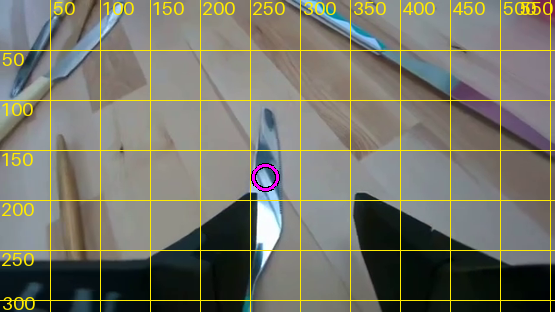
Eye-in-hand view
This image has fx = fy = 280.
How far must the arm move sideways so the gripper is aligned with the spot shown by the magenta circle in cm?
left by 1.9 centimeters

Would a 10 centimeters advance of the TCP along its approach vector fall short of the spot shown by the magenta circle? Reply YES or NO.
NO

